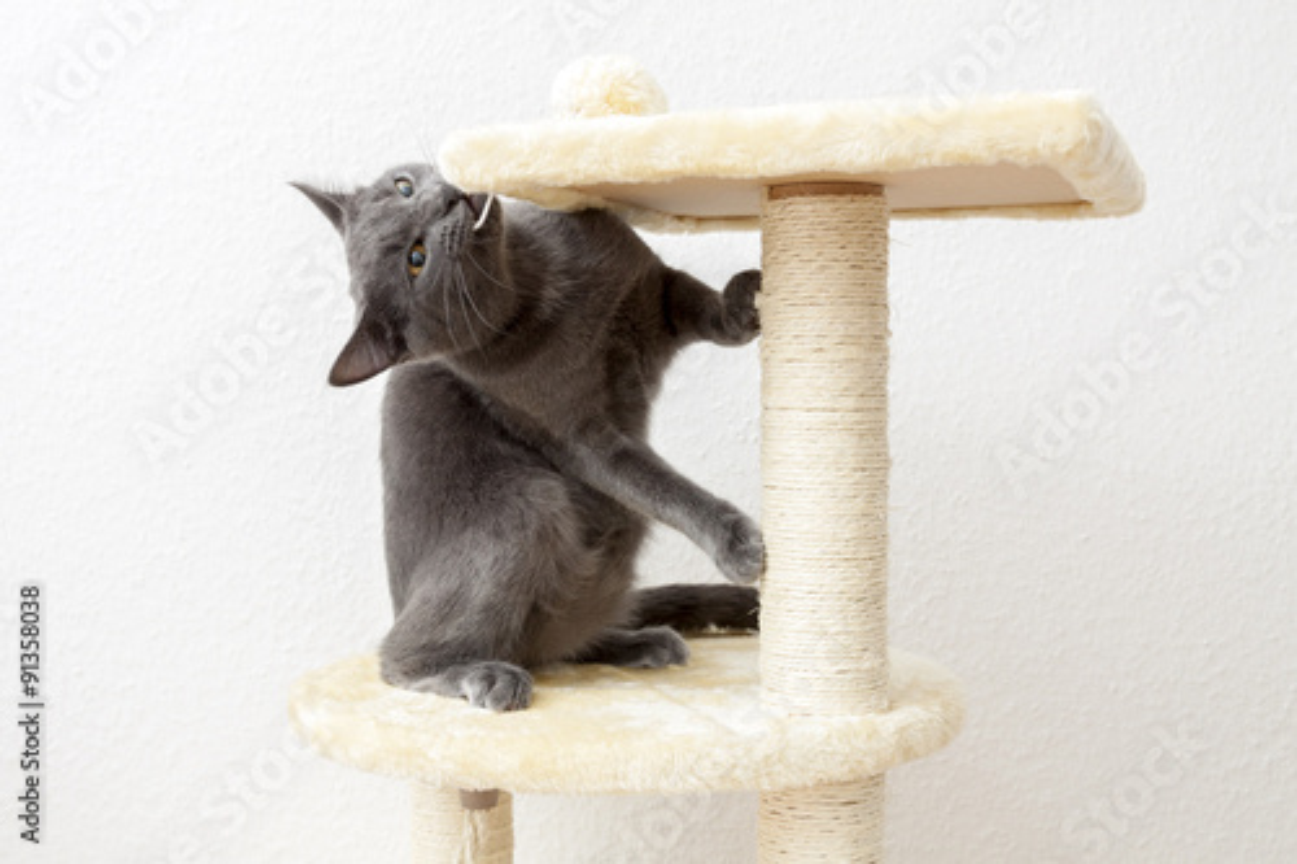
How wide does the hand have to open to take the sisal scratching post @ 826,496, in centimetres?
6.9 centimetres
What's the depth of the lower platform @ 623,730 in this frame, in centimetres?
115.5 centimetres
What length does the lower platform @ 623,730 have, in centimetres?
37.6 centimetres
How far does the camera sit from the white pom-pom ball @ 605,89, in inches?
48.1 inches
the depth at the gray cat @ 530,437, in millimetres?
1287 millimetres
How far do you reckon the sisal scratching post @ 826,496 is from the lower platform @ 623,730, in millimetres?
176 millimetres
